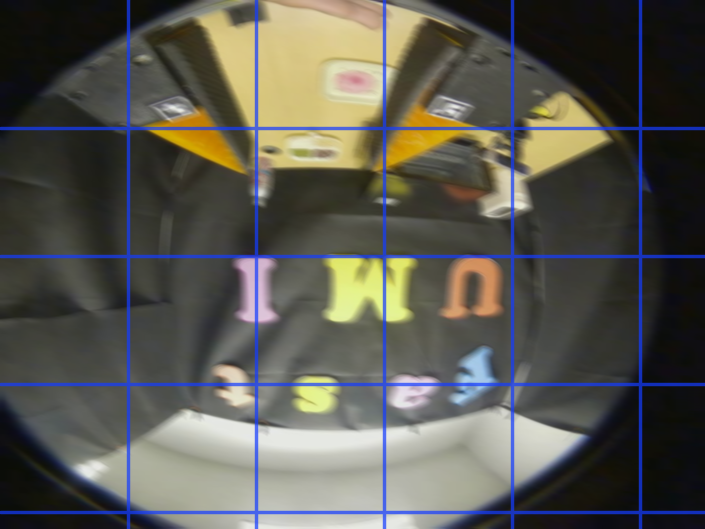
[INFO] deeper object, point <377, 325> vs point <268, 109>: point <377, 325>
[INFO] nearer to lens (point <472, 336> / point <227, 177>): point <227, 177>
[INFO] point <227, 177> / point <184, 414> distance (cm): 151.2
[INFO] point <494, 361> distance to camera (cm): 99.5
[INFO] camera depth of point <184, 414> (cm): 85.0
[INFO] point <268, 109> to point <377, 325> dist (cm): 91.0
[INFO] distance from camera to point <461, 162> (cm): 62.9
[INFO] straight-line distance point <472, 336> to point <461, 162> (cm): 85.1
